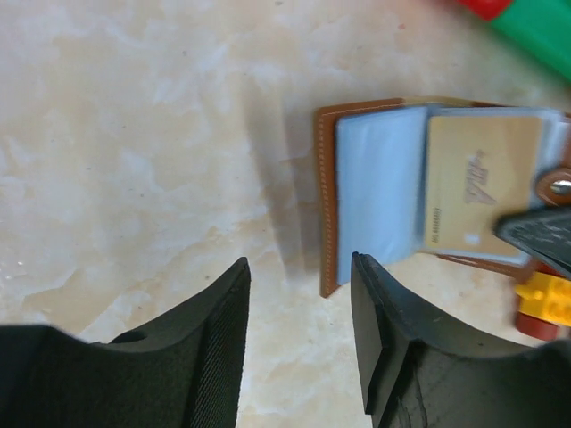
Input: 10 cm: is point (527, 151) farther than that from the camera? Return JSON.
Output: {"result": true}
